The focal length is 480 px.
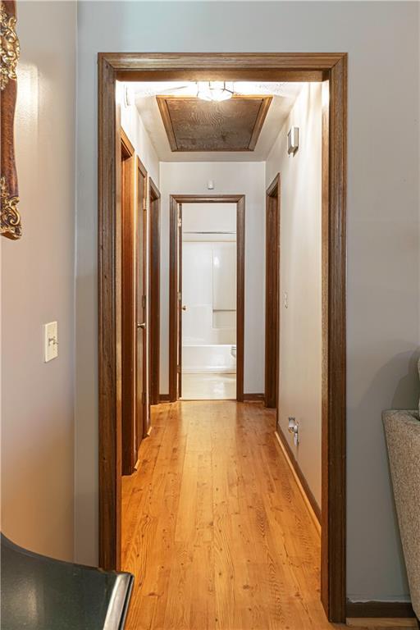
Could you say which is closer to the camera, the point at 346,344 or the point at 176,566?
the point at 346,344

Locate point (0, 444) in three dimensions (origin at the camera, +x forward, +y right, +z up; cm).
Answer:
(111, -49, -30)

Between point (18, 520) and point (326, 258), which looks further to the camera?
point (326, 258)

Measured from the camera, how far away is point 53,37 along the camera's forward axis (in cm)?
147

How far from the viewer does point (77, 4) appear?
5.57 ft

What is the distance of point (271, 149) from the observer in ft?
14.3

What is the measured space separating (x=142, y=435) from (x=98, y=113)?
2577mm

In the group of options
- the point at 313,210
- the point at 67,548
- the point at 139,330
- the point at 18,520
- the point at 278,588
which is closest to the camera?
the point at 18,520

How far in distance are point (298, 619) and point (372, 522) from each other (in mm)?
455

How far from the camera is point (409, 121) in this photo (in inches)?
68.4

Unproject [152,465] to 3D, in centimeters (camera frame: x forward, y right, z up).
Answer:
(327, -39, -102)

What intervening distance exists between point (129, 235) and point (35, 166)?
5.82 ft

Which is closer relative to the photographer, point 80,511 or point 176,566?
point 80,511

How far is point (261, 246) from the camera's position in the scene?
4.95m

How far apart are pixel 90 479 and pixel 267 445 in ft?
7.08

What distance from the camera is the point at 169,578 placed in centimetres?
203

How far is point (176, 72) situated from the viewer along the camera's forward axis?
173cm

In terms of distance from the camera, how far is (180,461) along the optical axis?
3348 mm

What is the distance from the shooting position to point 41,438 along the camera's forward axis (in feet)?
4.58

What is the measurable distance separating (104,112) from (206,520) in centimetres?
201

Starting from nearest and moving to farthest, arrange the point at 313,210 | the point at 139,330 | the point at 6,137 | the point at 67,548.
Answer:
the point at 6,137
the point at 67,548
the point at 313,210
the point at 139,330

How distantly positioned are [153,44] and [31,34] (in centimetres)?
56

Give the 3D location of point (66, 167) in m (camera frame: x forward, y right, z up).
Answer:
(1.62, -0.49, 0.50)
